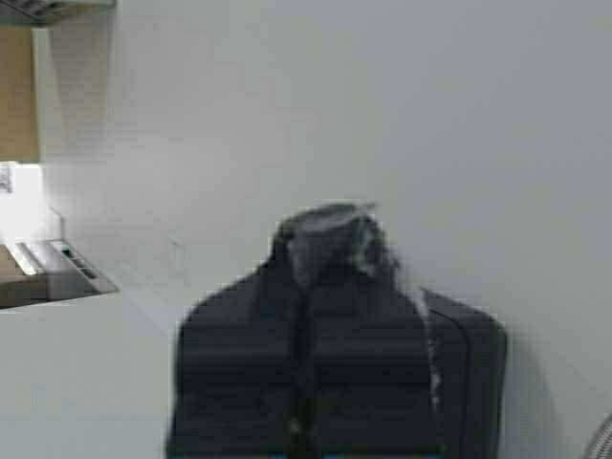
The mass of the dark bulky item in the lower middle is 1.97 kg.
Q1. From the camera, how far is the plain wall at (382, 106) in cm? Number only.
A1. 78.0

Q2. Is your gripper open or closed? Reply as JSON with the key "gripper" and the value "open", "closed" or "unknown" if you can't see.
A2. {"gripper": "unknown"}

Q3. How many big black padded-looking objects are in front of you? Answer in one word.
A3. One

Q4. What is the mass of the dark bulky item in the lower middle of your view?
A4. 1.97 kg

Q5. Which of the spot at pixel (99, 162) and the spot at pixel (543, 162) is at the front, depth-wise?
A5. spot at pixel (543, 162)

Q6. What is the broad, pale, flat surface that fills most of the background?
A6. A wall

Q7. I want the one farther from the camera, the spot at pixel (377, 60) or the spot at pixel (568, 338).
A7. spot at pixel (377, 60)

